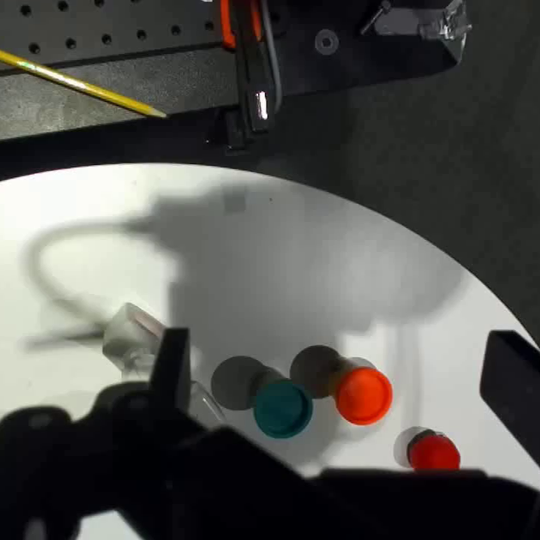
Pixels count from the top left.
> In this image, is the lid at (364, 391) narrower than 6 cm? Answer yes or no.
yes
